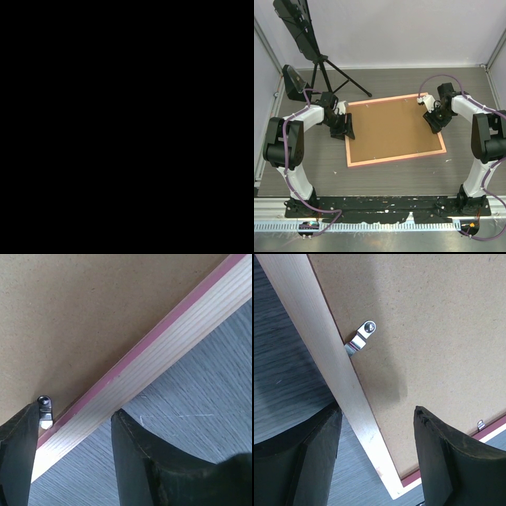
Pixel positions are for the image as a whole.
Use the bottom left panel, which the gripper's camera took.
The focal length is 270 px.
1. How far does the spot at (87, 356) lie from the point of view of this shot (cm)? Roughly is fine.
14 cm
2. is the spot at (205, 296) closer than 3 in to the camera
Nope
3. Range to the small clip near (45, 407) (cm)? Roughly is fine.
15 cm
